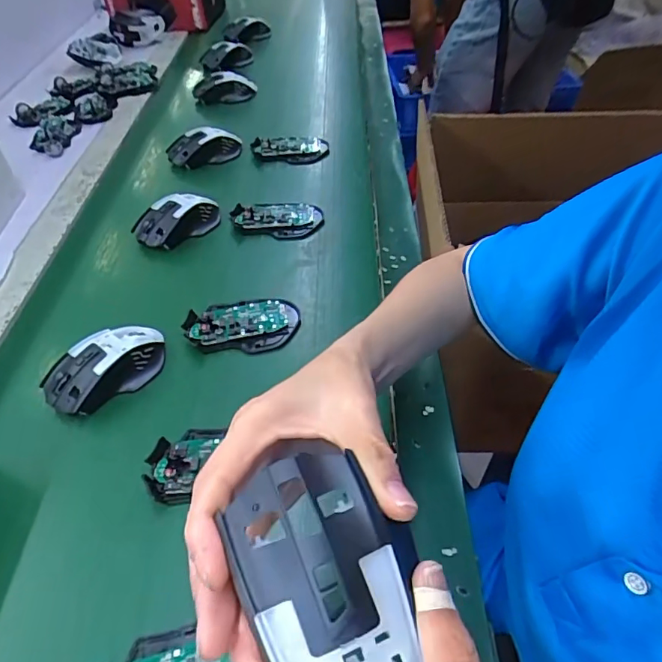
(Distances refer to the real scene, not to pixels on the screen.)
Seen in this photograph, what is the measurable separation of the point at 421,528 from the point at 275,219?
0.41m

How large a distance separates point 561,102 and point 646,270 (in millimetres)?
1742

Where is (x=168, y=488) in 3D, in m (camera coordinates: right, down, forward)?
(-0.127, 0.124, 0.394)

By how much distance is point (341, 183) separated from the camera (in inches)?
27.92

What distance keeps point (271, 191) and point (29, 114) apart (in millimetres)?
499

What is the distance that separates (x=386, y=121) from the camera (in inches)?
32.28

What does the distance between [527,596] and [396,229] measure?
0.44 m

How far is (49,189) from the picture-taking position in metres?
0.73

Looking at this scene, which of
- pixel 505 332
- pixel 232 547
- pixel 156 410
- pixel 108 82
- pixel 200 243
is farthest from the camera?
pixel 108 82

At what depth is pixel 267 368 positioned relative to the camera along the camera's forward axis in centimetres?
49.7

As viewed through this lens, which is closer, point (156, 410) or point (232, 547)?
point (232, 547)

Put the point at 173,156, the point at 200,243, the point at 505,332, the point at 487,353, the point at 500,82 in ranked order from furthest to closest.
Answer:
1. the point at 500,82
2. the point at 173,156
3. the point at 200,243
4. the point at 487,353
5. the point at 505,332

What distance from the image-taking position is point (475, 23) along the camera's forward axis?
43.24 inches

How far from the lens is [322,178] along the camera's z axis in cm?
77.6

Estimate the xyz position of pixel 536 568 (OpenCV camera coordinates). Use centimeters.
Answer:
(11.6, 13.4, 28.2)

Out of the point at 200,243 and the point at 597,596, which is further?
the point at 200,243

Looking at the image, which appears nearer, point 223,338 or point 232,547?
point 232,547

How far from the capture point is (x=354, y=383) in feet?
0.80

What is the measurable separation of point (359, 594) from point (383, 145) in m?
0.71

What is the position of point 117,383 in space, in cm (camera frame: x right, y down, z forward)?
(-19.7, 4.8, 46.5)

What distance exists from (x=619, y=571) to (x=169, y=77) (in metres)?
1.11

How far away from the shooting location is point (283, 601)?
0.17 meters

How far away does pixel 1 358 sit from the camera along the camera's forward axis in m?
0.50
